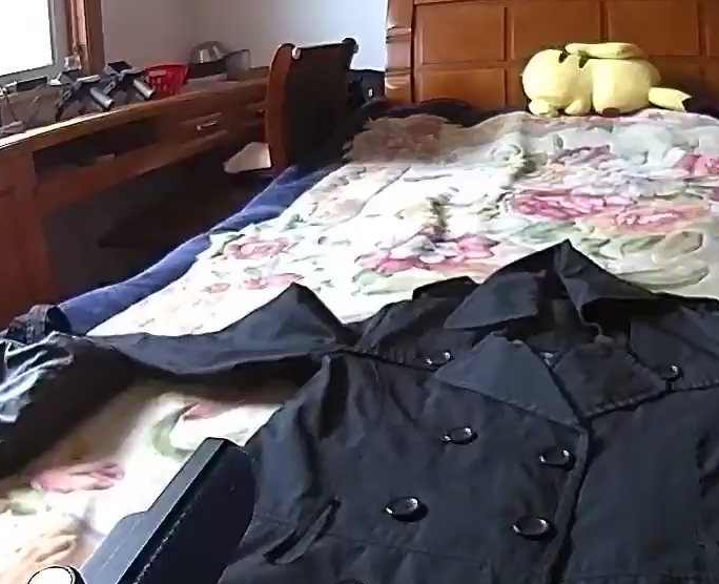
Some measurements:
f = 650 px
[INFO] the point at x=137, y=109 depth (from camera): 1.6 m
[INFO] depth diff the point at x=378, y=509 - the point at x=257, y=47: -1.9 m
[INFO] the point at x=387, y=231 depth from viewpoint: 1.1 m
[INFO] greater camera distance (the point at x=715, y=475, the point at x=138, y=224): the point at x=138, y=224
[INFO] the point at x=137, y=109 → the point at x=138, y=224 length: 0.3 m
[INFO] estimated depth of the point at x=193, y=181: 1.9 m
